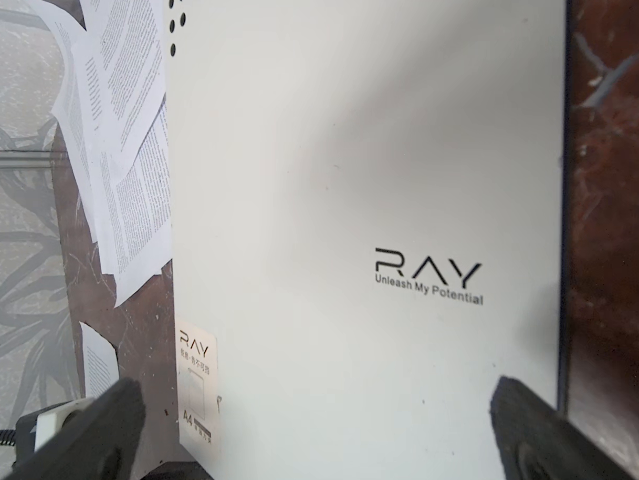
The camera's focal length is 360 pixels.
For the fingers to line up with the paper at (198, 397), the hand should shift 8.3 cm left.
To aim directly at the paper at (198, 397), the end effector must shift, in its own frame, down.
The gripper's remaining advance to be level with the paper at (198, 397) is 11.1 cm.
